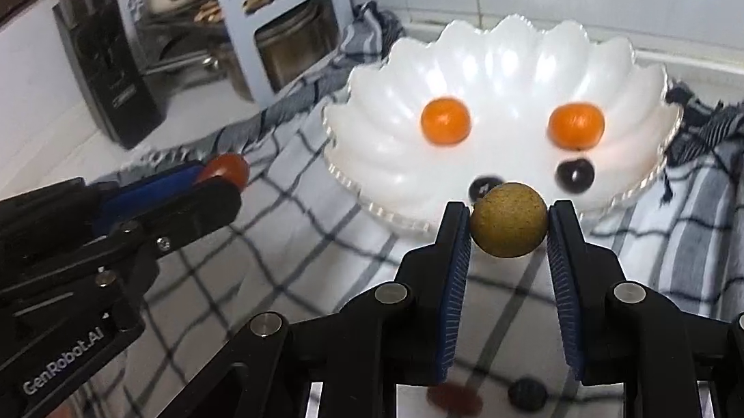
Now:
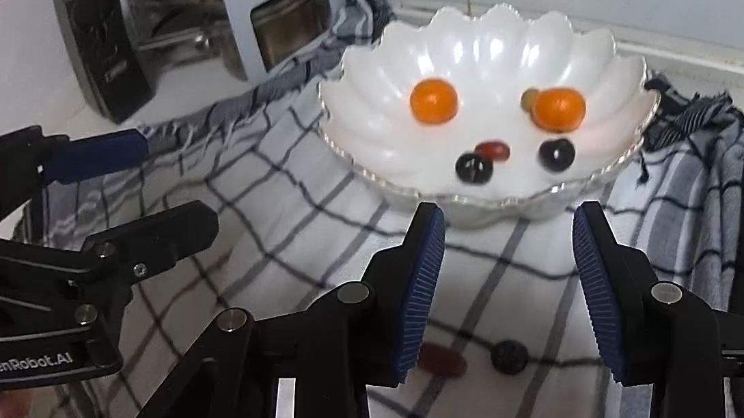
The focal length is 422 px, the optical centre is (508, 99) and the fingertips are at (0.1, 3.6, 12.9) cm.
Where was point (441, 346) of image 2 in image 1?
[457, 384]
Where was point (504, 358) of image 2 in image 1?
[522, 395]
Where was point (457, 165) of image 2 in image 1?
[471, 190]
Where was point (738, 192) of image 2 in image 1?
out of view
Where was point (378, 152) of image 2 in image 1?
[388, 177]
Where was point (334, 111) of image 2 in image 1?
[340, 137]
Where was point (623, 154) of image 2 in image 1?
[646, 176]
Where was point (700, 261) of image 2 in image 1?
[728, 288]
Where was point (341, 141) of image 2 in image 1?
[348, 169]
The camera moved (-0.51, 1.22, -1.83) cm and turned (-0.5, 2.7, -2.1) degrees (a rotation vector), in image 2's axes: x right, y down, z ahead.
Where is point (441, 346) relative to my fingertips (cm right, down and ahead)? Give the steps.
In image 1: (457, 384)
Lens distortion: too large to triangulate
Depth by eye ≈ 21.4 cm
Right of the camera ≈ -3.9 cm
Down from the camera ≈ 14.5 cm
From the fingertips = (right, down, depth) − fingertips = (-3.9, 14.5, 21.4) − (0.1, 3.6, 12.9) = (-4.0, 10.9, 8.5) cm
Between the fingers? no
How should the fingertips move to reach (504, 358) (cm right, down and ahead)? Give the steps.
In image 1: (522, 395)
Lens distortion: too large to triangulate
Depth by eye ≈ 20.6 cm
Right of the camera ≈ -0.3 cm
Down from the camera ≈ 14.6 cm
From the fingertips = (right, down, depth) − fingertips = (-0.3, 14.6, 20.6) − (0.1, 3.6, 12.9) = (-0.4, 11.0, 7.7) cm
Between the fingers? no
